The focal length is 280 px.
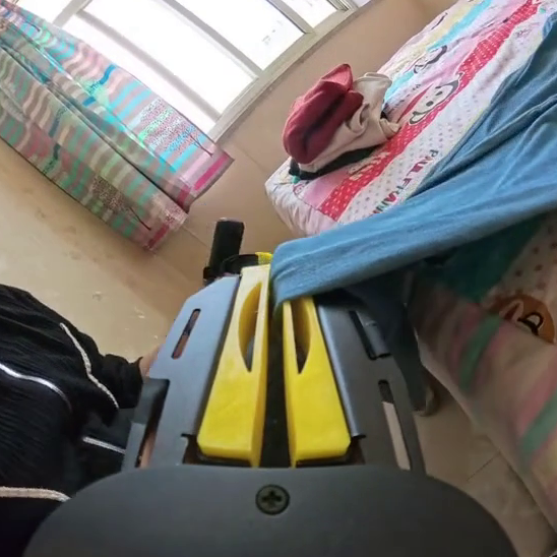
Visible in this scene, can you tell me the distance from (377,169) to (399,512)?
0.67 metres

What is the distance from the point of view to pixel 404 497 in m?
0.04

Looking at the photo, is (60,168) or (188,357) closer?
(188,357)

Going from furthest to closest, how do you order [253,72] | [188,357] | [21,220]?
[253,72] → [21,220] → [188,357]

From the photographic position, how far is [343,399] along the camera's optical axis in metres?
0.07

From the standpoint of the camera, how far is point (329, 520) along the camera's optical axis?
0.133ft

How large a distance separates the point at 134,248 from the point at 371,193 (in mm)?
1626

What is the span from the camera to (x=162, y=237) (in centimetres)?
165.5

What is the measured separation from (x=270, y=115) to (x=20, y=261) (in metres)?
1.53

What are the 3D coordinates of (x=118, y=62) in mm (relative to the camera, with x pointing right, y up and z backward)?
(-1061, 1448, -1395)

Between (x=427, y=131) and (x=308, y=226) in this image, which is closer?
(x=427, y=131)

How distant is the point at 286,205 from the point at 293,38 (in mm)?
1587

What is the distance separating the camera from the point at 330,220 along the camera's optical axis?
645 millimetres

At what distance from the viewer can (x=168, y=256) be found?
1881 mm

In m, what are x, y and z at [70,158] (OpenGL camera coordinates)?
(-1.276, 0.745, -1.382)

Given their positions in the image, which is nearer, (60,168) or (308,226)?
(308,226)

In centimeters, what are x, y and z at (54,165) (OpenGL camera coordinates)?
(-143.7, 73.4, -140.4)

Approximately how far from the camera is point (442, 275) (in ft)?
1.04

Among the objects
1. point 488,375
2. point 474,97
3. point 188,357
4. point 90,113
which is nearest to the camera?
point 188,357

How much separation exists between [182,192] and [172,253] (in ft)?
1.86

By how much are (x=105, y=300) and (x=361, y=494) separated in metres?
1.34

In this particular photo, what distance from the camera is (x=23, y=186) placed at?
114.5 centimetres

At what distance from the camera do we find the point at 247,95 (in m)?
1.61
